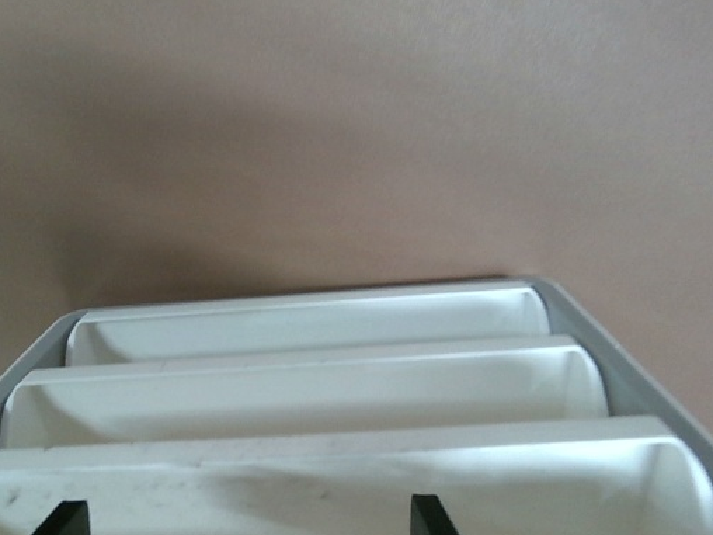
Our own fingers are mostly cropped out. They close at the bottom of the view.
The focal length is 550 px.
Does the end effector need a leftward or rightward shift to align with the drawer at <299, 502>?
right

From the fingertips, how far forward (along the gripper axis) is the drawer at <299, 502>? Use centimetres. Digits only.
1.1

